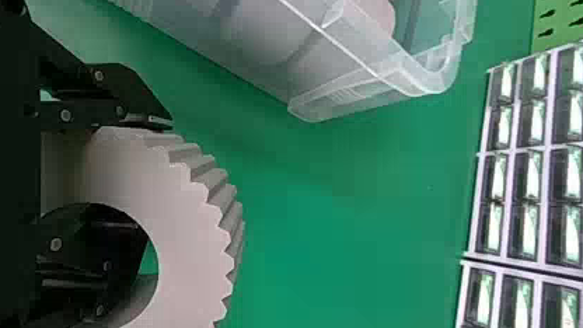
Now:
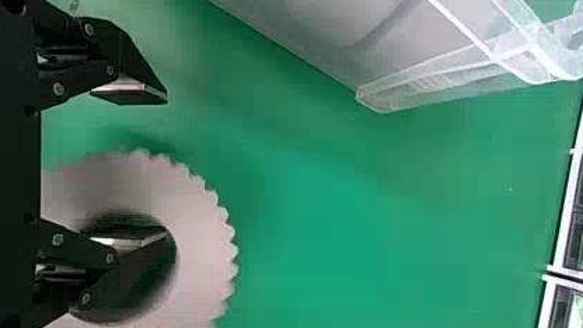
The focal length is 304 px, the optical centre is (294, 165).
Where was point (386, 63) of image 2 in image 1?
[307, 80]
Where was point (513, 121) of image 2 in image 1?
[428, 130]
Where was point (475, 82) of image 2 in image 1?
[374, 95]
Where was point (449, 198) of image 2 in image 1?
[376, 196]
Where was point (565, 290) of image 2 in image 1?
[477, 271]
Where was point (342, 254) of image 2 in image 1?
[282, 247]
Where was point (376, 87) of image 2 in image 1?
[303, 100]
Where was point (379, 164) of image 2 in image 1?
[312, 167]
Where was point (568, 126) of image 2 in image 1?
[474, 134]
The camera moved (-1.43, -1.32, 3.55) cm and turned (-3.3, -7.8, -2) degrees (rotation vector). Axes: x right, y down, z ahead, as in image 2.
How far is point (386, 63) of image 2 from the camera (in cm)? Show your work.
In image 1: (307, 80)
Lens distortion: small
Corrected for the turn = (307, 80) rotated by (3.3, 7.8, 2) degrees = (353, 60)
Parallax in x = 353 - 386 = -33 px
Pixels from centre = 353 - 294 = 59 px
Depth = (focal length * move right - pixels from centre * move ahead) / parallax = (304 * (-1.43) - 59 * 3.55) / (-33) = (-434.72 - 209.45) / (-33) = -644.17 / (-33) = 19.5 cm
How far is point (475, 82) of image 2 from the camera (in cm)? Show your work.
In image 1: (374, 95)
Lens distortion: small
Corrected for the turn = (374, 95) rotated by (3.3, 7.8, 2) degrees = (425, 76)
Parallax in x = 425 - 475 = -50 px
Pixels from centre = 425 - 294 = 131 px
Depth = (focal length * move right - pixels from centre * move ahead) / parallax = (304 * (-1.43) - 131 * 3.55) / (-50) = (-434.72 - 465.05) / (-50) = -899.77 / (-50) = 18.0 cm
